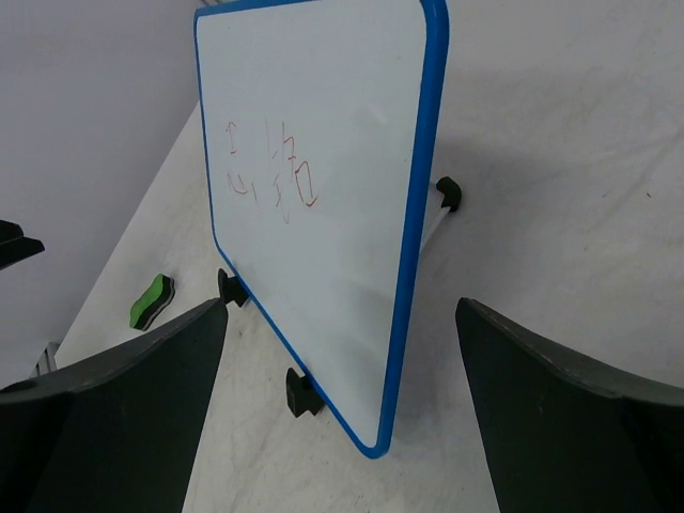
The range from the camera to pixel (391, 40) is 13.7 centimetres.
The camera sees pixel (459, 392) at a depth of 22.0 centimetres.
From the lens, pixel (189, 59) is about 79.9 centimetres away.
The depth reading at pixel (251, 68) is 25.2 centimetres.
